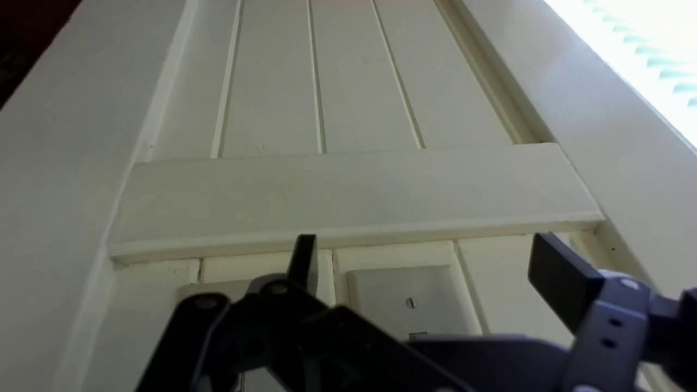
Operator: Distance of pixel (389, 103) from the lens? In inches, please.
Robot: 15 in
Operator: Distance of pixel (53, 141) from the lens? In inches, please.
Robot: 11 in
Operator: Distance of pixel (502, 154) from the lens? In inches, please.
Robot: 12 in
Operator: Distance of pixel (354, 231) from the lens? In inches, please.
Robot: 10 in
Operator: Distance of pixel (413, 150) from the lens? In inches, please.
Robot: 12 in
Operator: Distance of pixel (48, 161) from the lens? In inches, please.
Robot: 11 in
